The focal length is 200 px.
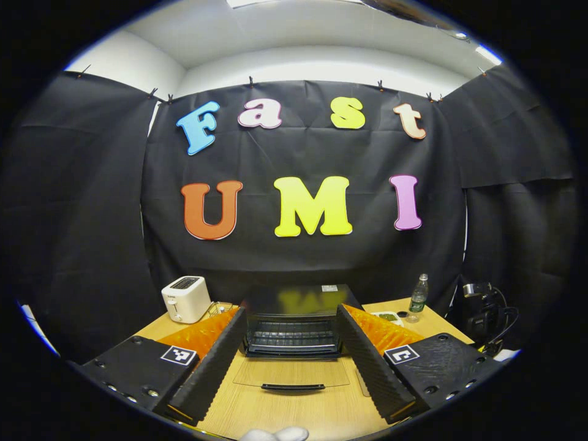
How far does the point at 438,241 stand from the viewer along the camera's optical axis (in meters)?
0.80

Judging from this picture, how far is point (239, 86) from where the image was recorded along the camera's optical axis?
83.1 centimetres

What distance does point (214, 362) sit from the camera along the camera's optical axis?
2.62 inches

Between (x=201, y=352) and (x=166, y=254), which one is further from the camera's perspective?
(x=166, y=254)

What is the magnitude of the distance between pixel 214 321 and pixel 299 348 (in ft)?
1.50

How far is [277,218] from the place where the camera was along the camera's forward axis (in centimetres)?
82.0

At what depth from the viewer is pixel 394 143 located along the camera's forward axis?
0.80 metres

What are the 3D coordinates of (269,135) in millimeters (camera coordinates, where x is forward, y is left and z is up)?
(834, 116, 457)

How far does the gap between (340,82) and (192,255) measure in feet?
4.31

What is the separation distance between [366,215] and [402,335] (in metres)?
0.79

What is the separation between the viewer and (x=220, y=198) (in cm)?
82.8

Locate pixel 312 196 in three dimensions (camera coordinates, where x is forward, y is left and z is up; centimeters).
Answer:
(82.9, -8.0, 11.5)

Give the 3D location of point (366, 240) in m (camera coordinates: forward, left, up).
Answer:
(0.806, -0.316, -0.097)

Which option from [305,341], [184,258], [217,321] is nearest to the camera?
[217,321]

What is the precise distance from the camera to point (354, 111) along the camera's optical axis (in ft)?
2.75

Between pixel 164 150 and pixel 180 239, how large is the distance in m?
0.54

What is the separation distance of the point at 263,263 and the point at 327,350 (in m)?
0.49

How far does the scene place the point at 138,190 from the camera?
724 mm

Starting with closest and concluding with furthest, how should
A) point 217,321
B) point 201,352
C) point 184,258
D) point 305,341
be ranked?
1. point 201,352
2. point 217,321
3. point 305,341
4. point 184,258

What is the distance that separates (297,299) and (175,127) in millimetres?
1118

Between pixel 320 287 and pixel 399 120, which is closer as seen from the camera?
pixel 320 287

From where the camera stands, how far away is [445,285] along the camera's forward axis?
2.635 ft
